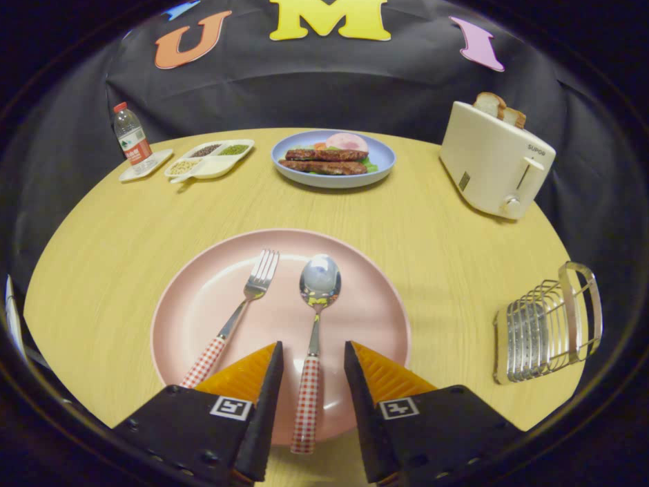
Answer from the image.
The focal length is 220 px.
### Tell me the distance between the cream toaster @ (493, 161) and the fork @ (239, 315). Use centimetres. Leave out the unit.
36

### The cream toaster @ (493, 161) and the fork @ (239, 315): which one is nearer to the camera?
fork

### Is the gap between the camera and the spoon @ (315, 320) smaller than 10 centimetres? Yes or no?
no

